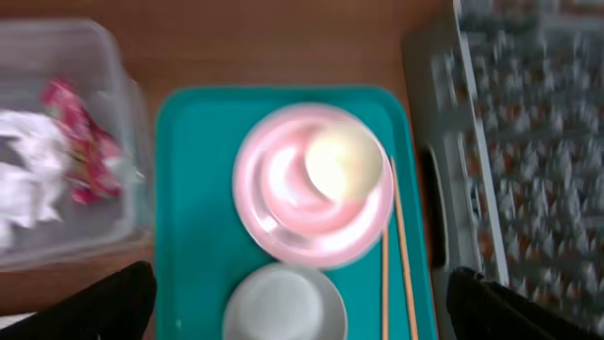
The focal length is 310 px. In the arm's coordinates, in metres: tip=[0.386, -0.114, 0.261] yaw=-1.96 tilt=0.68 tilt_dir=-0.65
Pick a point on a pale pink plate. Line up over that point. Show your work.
Pale pink plate: at (315, 231)
Where the gripper would land: (255, 245)
Error right in the image ≈ 0.061 m
Error up in the image ≈ 0.015 m
Image right, in the arm's axes = (cos(yaw), sin(yaw)) = (cos(-1.96), sin(-1.96)) = (-0.379, -0.925)
Image up, in the arm's axes = (-sin(yaw), cos(yaw)) = (0.925, -0.379)
Move = error right × image right + error up × image up = 0.061 × (-0.379, -0.925) + 0.015 × (0.925, -0.379) = (-0.009, -0.062) m
Goal = tip + move = (0.386, -0.114) + (-0.009, -0.062) = (0.377, -0.176) m
Distance to move = √((-0.009)² + (-0.062)²) = 0.063 m
Lined up to begin with (within 0.02 m)? 0.063 ≥ 0.02, so no
